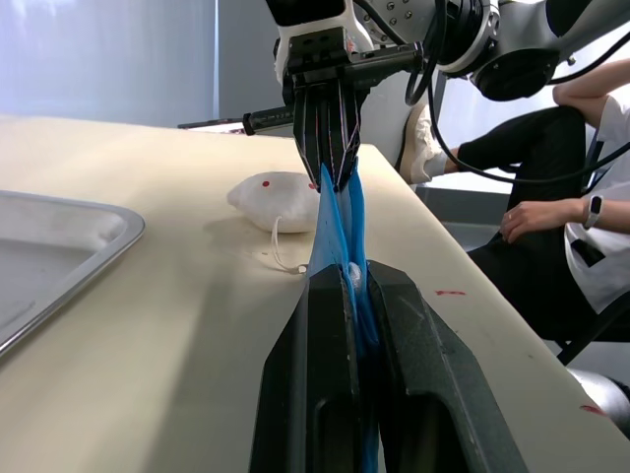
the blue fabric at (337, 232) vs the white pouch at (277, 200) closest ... The blue fabric
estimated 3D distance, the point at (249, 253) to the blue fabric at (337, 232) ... 186 mm
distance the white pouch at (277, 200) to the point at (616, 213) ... 823 mm
